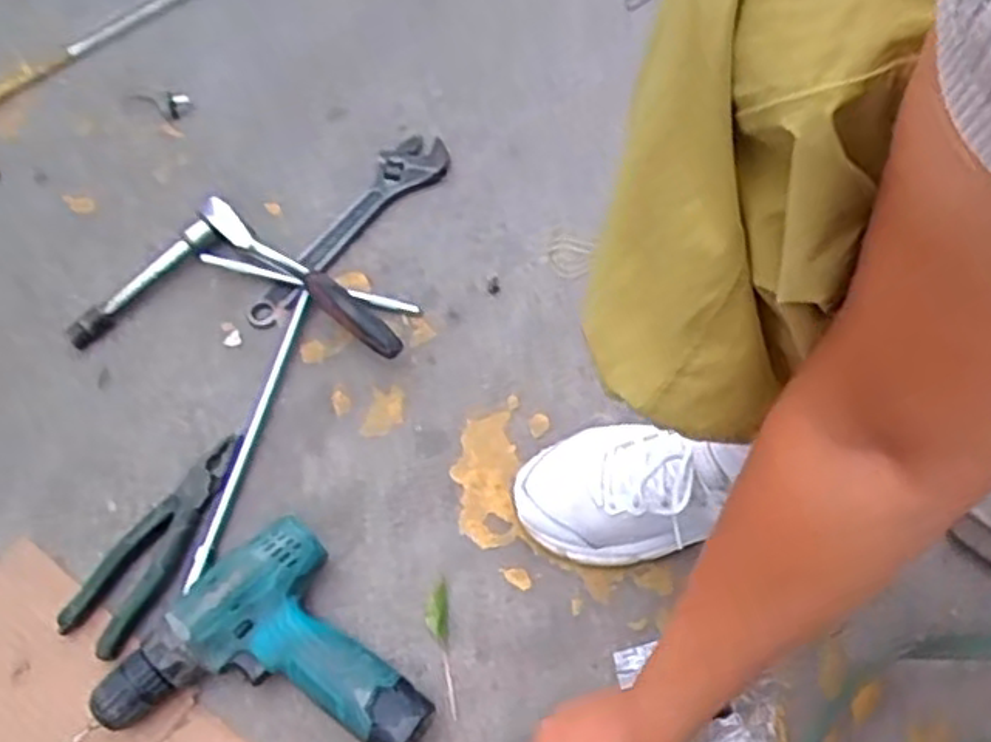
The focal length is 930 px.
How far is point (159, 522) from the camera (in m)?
0.702
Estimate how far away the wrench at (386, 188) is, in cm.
84.3
